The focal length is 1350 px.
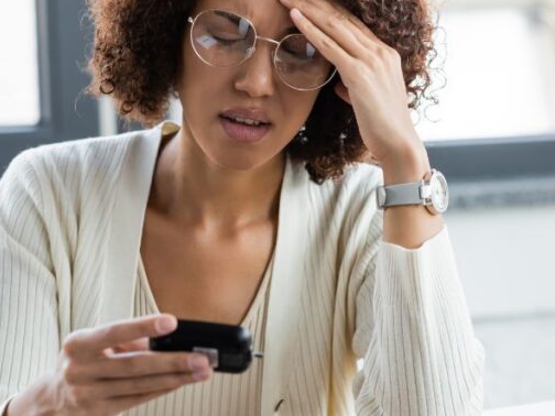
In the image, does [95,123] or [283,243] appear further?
[95,123]

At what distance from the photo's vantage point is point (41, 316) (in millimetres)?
1523

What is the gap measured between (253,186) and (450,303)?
1.10ft

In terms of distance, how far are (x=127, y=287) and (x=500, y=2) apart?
60.7 inches

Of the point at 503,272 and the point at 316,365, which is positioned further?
the point at 503,272

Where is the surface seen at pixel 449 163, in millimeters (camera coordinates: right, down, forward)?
(348, -90, 2715)

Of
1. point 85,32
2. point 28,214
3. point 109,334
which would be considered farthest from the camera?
point 85,32

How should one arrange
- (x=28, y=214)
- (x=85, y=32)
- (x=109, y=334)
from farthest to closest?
(x=85, y=32) > (x=28, y=214) > (x=109, y=334)

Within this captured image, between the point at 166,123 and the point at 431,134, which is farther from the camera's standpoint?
the point at 431,134

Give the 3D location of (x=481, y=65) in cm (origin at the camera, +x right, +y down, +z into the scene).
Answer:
(44, -31, 289)

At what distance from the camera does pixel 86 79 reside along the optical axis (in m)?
2.51

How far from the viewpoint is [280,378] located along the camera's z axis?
1.63 m

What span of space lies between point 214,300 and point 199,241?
0.27ft

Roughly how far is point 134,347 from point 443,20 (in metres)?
1.86

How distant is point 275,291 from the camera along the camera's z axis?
1.64 meters

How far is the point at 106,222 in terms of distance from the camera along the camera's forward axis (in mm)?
1618

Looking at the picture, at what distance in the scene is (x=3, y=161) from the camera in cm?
246

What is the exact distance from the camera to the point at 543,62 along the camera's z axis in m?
2.92

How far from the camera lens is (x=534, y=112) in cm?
291

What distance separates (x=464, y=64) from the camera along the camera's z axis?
9.45 ft

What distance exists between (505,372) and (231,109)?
1351mm

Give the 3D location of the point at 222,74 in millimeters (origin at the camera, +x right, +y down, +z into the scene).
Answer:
(-61, -150, 1523)

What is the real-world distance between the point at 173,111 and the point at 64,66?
8.5 inches
